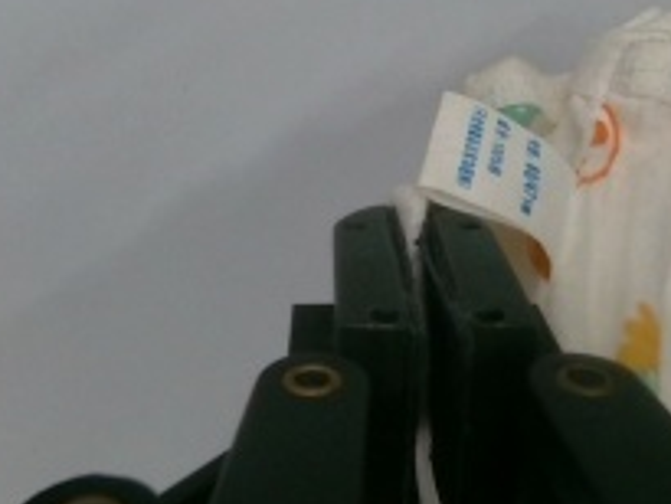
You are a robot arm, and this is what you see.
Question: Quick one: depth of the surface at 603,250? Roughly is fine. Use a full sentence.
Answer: The distance from the camera to the surface at 603,250 is 5 inches.

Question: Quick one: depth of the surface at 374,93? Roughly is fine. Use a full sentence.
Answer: The distance from the camera to the surface at 374,93 is 7 inches.

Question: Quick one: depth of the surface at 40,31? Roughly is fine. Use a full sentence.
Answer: The distance from the camera to the surface at 40,31 is 8 inches.

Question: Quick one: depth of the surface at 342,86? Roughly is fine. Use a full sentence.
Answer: The distance from the camera to the surface at 342,86 is 7 inches.

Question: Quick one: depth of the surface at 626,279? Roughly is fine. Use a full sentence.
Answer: The distance from the camera to the surface at 626,279 is 5 inches.

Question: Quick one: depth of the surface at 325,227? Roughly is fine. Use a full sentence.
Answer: The distance from the camera to the surface at 325,227 is 7 inches.

